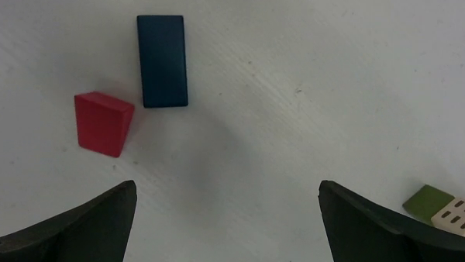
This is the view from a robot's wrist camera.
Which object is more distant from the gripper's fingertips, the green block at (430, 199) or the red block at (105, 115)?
green block
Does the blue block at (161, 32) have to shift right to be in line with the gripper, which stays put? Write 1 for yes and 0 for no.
1
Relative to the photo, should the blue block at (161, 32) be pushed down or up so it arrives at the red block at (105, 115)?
down
